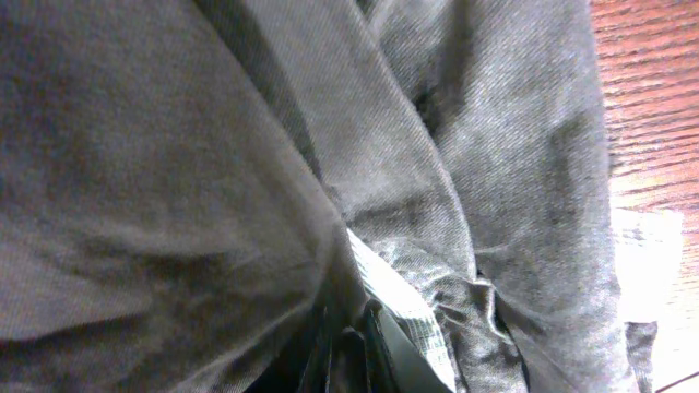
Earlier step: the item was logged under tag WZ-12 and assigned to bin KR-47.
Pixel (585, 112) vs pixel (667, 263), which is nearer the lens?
Pixel (585, 112)
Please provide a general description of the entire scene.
A dark grey cloth item with visible seams and folds fills most of the view, with a pale strip showing near its lower middle. A reddish-brown surface with a fine line pattern is visible at the right, along with a bright white patch. Dark gripper fingers appear at the bottom edge.
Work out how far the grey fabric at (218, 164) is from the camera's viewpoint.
Roughly 7.5 cm
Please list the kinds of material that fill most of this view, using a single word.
Fabric
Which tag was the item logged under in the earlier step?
Tag WZ-12
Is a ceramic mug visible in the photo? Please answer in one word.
No
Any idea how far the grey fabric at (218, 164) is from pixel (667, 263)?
Roughly 13.2 cm
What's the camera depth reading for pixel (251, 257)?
Roughly 8.6 cm
